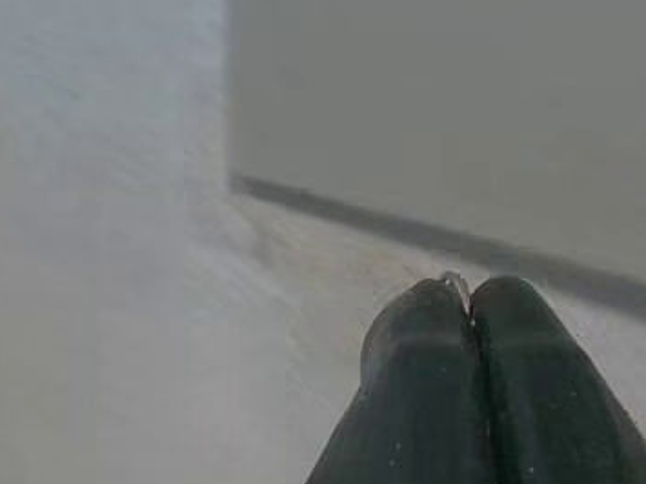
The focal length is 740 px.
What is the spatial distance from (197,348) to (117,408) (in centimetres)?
5.8

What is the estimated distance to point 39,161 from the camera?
0.252 metres

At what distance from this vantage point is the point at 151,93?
0.697 feet

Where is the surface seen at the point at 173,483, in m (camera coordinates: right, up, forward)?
(-0.054, -0.089, 0.275)

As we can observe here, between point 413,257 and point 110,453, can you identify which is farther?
point 110,453

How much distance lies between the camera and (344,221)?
0.189 metres

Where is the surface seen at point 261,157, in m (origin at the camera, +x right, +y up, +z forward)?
(-0.016, 0.022, 0.198)

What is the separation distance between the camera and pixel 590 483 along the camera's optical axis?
0.059 meters

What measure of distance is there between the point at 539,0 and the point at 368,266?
78 millimetres

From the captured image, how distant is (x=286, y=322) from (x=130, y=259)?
6.2 cm

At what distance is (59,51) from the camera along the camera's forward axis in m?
0.228

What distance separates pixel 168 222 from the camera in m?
0.228

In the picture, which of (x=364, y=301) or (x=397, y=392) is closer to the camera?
(x=397, y=392)

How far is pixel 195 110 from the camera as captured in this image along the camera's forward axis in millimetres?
205

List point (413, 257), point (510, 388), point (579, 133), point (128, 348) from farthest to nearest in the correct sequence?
point (128, 348) → point (413, 257) → point (579, 133) → point (510, 388)

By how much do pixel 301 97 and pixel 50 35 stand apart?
0.090 m

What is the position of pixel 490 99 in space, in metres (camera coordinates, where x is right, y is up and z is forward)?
(0.035, 0.030, 0.154)

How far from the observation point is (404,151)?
6.72 inches

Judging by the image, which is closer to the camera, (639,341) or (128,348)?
(639,341)

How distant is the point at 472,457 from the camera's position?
0.206 ft

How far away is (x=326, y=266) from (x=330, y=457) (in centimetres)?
13.2

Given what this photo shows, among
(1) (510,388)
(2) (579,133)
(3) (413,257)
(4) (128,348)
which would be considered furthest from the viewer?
(4) (128,348)
